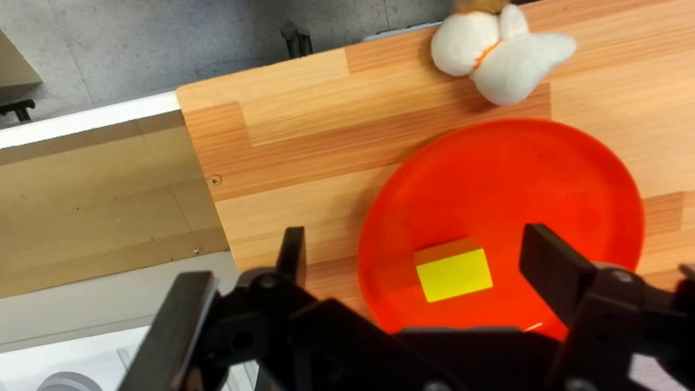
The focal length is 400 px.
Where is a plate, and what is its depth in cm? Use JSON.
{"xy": [505, 179], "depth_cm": 26.3}
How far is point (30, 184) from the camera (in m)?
0.361
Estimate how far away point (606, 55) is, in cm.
23.7
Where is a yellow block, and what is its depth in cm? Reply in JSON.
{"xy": [454, 276], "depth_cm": 24.5}
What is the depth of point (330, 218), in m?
0.276
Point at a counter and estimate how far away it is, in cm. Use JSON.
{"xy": [304, 124], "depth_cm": 25.1}
